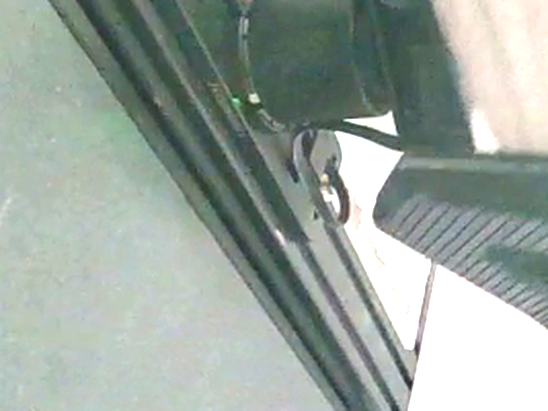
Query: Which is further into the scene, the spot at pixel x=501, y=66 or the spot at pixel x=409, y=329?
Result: the spot at pixel x=409, y=329
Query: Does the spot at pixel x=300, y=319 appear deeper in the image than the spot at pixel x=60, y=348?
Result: yes
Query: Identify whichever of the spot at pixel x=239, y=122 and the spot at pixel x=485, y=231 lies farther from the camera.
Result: the spot at pixel x=239, y=122
